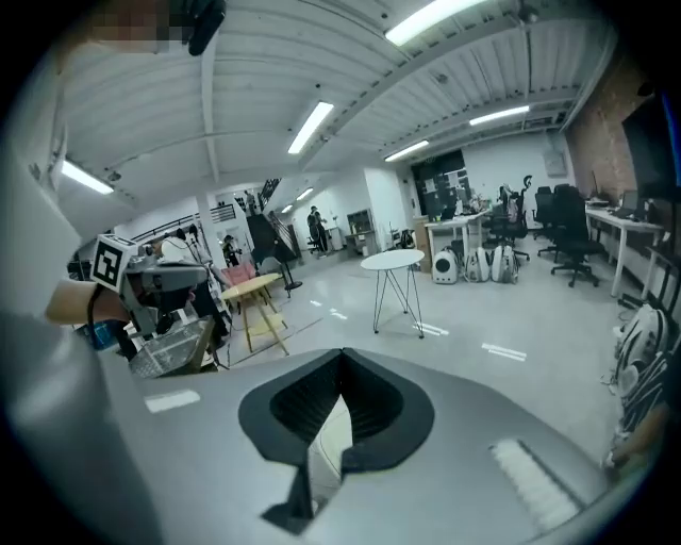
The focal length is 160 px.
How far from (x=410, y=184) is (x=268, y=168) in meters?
4.098

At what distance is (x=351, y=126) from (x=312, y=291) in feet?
10.296

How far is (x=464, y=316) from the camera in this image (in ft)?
3.966

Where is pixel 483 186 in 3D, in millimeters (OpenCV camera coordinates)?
(3687, -2198, 3112)

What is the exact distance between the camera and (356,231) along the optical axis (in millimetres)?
4465

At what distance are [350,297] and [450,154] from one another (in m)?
4.687

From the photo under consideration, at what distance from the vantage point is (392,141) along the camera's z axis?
3176 mm

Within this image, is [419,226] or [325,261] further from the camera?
[325,261]

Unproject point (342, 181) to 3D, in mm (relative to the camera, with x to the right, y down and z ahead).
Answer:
(-12, -2532, 4214)

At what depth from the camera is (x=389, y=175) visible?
13.592 ft

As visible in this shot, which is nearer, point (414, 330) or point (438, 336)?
point (438, 336)

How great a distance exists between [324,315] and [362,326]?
56.8 cm

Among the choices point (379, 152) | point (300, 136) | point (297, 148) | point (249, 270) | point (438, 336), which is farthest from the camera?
point (379, 152)

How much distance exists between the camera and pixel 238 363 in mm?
1329

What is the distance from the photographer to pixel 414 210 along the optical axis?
15.460 ft

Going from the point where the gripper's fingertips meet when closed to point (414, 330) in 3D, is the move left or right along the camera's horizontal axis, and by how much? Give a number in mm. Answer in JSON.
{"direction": "right", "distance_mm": 624}

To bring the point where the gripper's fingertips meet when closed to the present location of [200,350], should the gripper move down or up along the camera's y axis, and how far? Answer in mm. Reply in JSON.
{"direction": "down", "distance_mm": 345}

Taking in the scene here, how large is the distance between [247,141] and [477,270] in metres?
3.855

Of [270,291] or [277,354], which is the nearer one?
[277,354]

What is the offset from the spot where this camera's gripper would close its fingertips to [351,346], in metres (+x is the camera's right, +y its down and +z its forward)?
(0.085, 0.592, 1.188)

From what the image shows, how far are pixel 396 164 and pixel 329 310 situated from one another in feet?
15.536

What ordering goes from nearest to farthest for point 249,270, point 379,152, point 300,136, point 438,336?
1. point 438,336
2. point 300,136
3. point 249,270
4. point 379,152

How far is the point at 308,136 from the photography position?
73.43 inches

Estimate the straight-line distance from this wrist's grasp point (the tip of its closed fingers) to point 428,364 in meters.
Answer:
1.146

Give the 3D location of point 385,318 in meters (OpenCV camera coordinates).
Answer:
(0.433, 0.482, 1.548)

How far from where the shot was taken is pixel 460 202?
246.4 cm

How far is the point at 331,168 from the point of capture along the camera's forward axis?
404.4 centimetres
